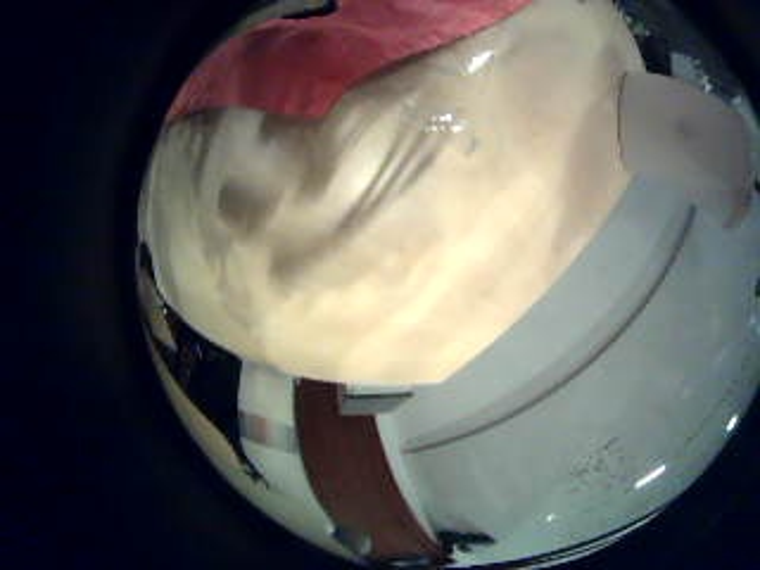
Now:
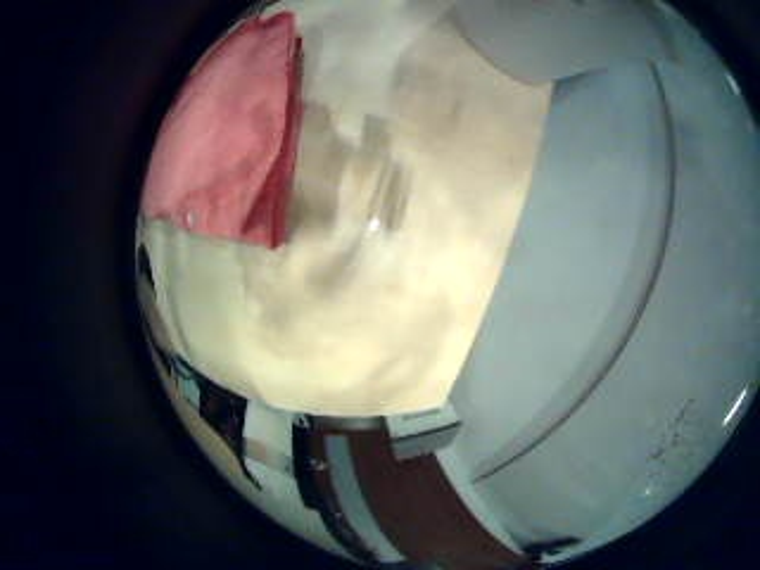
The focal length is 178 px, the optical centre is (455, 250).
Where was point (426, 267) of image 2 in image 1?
[514, 281]
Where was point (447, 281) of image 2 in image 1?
[517, 293]
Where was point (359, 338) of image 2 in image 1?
[437, 324]
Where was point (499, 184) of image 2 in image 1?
[578, 237]
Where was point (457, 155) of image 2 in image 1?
[573, 211]
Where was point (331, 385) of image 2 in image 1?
[375, 360]
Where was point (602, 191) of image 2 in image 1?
[611, 246]
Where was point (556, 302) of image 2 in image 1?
[538, 318]
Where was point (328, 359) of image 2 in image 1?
[395, 339]
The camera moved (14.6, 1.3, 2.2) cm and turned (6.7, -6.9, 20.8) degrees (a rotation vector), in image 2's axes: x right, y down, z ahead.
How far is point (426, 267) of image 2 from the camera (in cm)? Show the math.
Same point in image 1: (514, 281)
Lens distortion: small
Corrected for the turn = (514, 281) rotated by (-6.7, 6.9, -20.8) degrees = (552, 276)
Shift in x = 552 - 426 = 126 px
Pixels from centre = 552 - 455 = 97 px
Depth = (focal length · move right - pixels from centre · move ahead) / shift = (178 · 14.6 - 97 · 2.2) / 126 = (2598.8 - 213.4) / 126 = 2385.4 / 126 = 18.9 cm
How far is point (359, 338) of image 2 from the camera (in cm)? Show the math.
Same point in image 1: (437, 324)
Lens distortion: too large to triangulate
Depth by eye ≈ 17.1 cm
